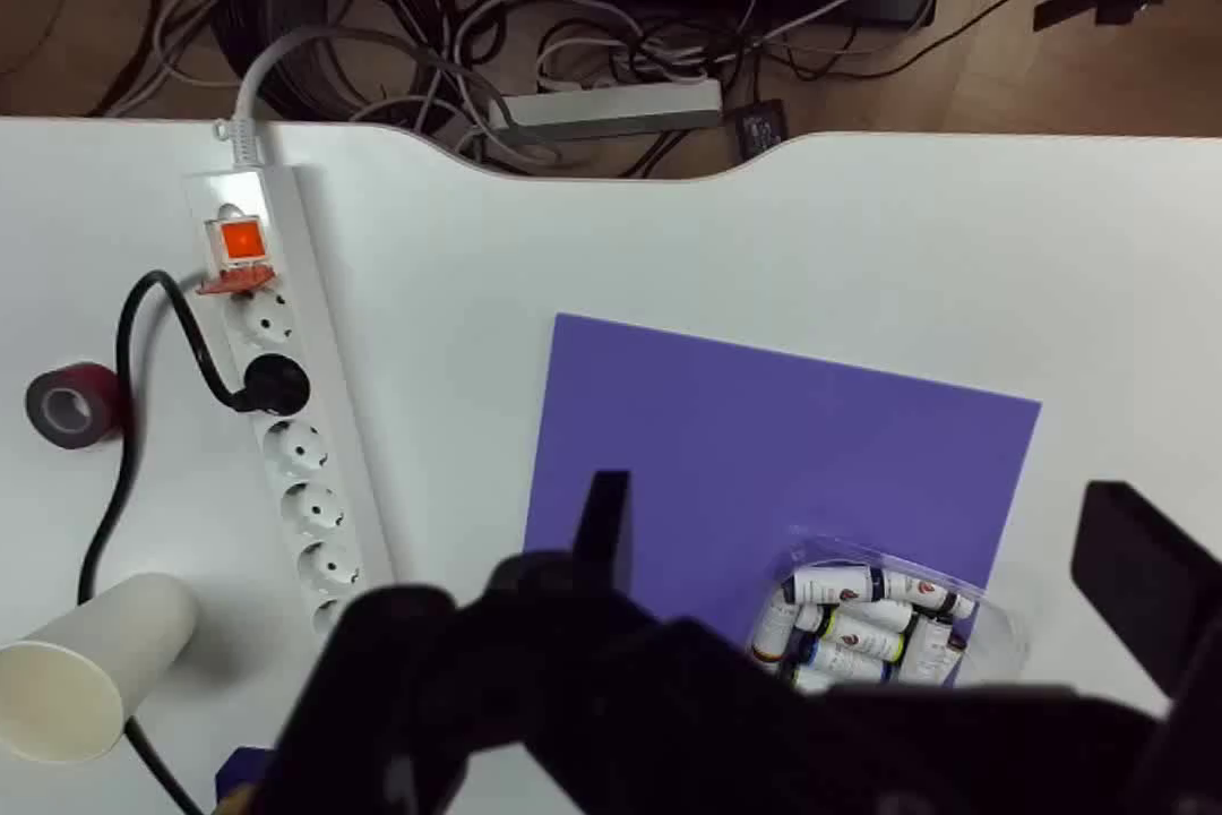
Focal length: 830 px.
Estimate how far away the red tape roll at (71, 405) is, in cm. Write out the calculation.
Actual size ≈ 5.4 cm
Edge pixels: (30, 420), (117, 393)
Size in pixels = √((117 − 30)² + (420 − 393)²) = 91 px
Depth = focal length × actual size ÷ size in pixels = 830 × 5.4 ÷ 91 = 49.3 cm
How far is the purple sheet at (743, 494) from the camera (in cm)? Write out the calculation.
Actual size ≈ 32.7 cm
Edge pixels: (535, 455), (1000, 542)
Size in pixels = √((1000 − 535)² + (542 − 455)²) = 473 px
Depth = focal length × actual size ÷ size in pixels = 830 × 32.7 ÷ 473 = 57.4 cm
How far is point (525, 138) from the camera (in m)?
1.181
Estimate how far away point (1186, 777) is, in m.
0.073
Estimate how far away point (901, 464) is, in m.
0.563
